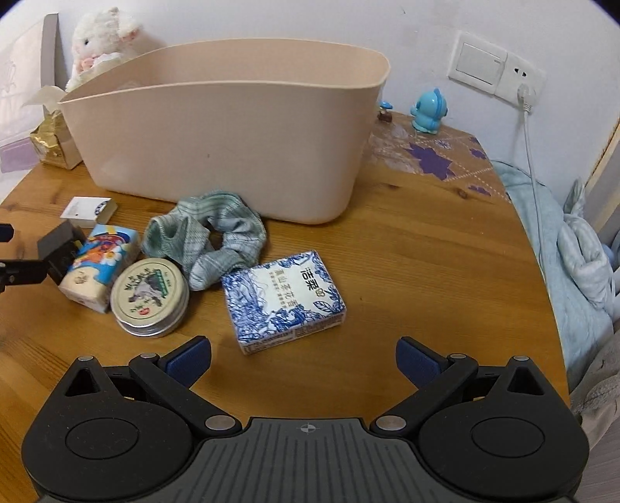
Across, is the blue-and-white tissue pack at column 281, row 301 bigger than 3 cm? Yes.
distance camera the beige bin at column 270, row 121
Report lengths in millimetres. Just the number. 148
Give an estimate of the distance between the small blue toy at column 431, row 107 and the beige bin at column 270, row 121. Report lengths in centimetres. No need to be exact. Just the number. 31
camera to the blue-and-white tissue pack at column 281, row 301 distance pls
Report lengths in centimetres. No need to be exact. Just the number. 16
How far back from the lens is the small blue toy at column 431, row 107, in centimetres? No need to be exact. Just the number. 34
